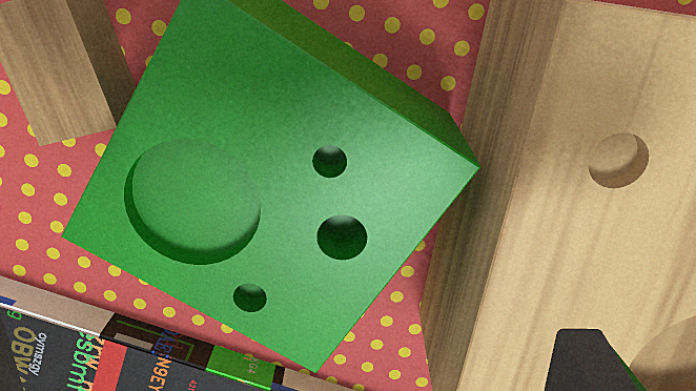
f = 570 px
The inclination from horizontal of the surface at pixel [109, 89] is 90°.
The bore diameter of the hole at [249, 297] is 1.0 centimeters.
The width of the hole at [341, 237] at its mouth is 1.4 centimeters.
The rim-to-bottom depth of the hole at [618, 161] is 0.6 centimeters.
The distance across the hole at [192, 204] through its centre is 3.6 centimeters.
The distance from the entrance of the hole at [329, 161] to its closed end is 1.0 centimeters.
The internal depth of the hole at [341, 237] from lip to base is 1.5 centimeters.
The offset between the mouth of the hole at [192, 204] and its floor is 0.6 centimeters.
